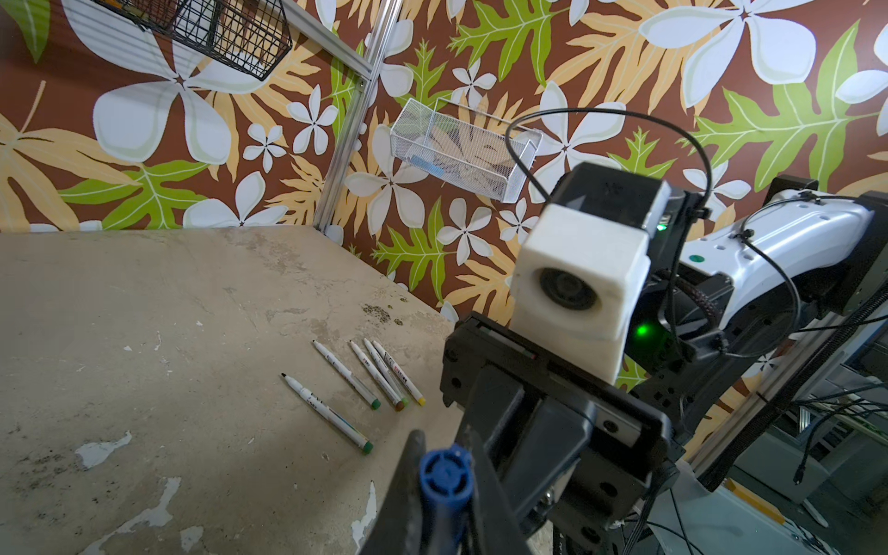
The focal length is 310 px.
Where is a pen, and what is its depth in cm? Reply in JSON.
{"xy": [325, 411], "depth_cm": 34.9}
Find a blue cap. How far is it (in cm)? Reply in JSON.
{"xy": [445, 465], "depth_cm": 7.1}
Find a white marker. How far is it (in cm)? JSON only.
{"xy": [337, 365], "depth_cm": 41.8}
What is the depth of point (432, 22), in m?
0.702
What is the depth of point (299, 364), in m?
0.400
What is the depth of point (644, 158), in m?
0.584
